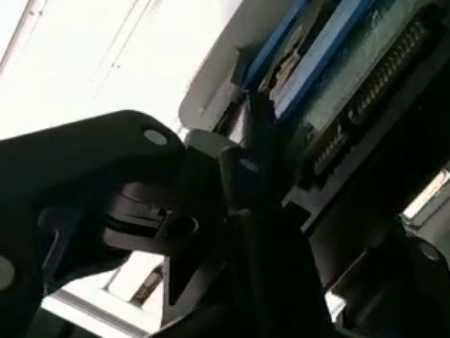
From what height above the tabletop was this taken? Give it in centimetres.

It's 25.3 centimetres up.

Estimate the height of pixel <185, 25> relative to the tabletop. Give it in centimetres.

It's 0.0 centimetres up.

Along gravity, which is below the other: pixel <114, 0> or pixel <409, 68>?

It's pixel <114, 0>.

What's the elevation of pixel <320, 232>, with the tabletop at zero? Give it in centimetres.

It's 15.9 centimetres up.

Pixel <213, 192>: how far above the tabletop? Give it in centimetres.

Its height is 15.8 centimetres.

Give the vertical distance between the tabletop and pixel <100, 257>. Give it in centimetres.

It's 17.3 centimetres up.

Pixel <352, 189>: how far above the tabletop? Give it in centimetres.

Its height is 15.9 centimetres.

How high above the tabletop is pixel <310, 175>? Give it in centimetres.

Its height is 15.5 centimetres.

